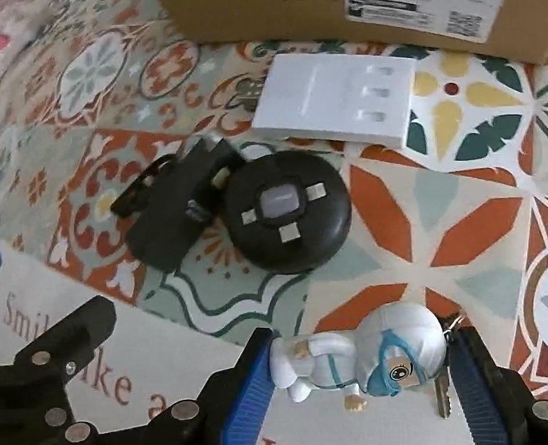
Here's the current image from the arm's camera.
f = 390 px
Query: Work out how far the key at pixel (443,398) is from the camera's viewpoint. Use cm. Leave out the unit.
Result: 13.8
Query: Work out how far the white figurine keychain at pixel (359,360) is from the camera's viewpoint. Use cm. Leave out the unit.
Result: 9.7
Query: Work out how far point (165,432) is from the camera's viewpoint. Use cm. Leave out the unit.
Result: 6.9
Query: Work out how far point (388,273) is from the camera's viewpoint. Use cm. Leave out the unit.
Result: 16.1
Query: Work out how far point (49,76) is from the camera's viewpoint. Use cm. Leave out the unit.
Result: 31.1
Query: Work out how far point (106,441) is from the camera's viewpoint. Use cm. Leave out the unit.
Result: 7.0
